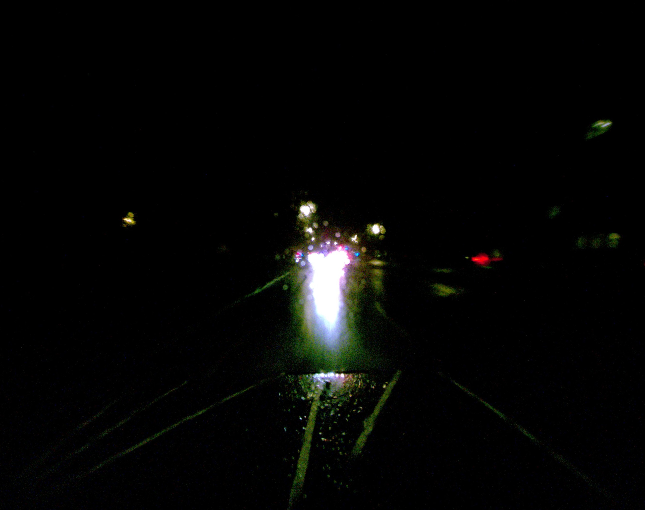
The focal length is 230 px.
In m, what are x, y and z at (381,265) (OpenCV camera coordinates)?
(6.39, 0.92, 25.16)

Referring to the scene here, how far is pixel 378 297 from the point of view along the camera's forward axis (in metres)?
8.70

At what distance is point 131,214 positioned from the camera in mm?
16225

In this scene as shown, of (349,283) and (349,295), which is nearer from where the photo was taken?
(349,295)

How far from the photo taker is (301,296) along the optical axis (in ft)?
31.2

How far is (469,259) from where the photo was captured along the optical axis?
59.7 feet

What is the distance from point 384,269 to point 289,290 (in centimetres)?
1260

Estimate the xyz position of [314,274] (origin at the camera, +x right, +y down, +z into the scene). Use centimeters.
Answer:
(-81, 145, 1982)

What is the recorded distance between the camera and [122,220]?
53.4 ft

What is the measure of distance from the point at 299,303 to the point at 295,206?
1285cm

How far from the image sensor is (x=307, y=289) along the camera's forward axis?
451 inches

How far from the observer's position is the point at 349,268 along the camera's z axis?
26.7 m

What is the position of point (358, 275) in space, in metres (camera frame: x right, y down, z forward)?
(2.72, 1.42, 17.90)

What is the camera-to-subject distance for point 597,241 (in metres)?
23.2

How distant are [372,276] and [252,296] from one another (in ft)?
32.7

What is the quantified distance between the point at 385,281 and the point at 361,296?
16.4ft

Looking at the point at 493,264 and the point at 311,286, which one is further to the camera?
the point at 493,264

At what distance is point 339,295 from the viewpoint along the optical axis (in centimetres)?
943

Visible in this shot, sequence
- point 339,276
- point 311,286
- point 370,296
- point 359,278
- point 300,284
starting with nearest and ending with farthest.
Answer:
point 370,296, point 311,286, point 300,284, point 359,278, point 339,276

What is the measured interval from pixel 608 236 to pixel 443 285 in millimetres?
25672

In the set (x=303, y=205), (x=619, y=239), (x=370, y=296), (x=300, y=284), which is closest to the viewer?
(x=370, y=296)

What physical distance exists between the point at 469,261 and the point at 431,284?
8.98 metres
